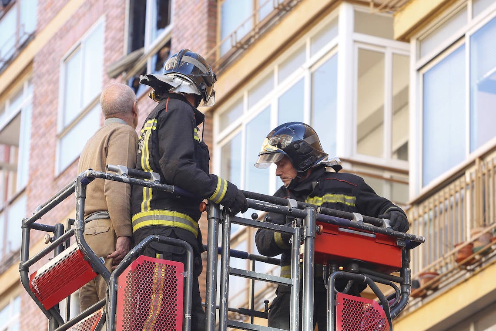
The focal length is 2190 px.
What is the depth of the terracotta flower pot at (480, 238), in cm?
2186.0
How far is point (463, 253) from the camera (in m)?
21.98
